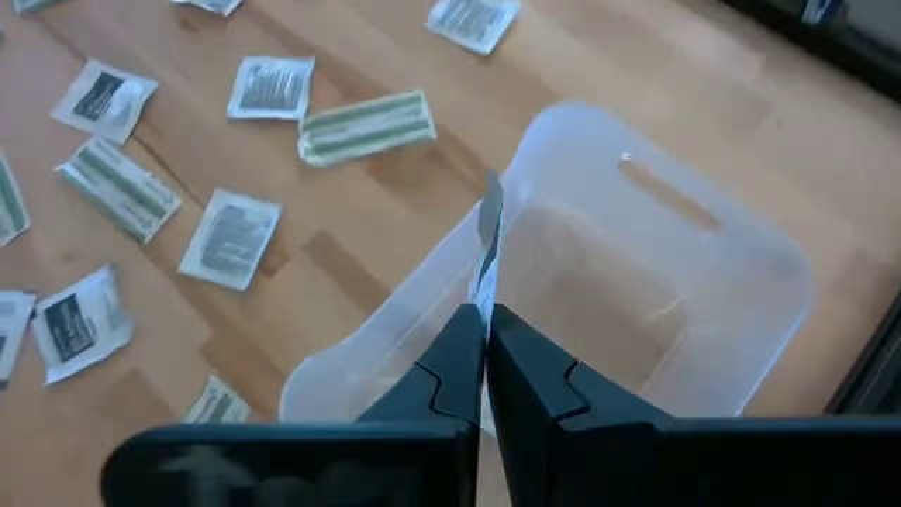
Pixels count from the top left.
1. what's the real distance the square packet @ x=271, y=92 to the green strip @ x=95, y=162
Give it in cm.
12.5 cm
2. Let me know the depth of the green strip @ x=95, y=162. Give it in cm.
30.4 cm
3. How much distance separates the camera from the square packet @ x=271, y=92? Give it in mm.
317 mm
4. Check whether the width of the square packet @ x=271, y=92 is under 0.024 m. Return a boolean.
False
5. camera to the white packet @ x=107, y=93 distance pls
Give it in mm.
322 mm
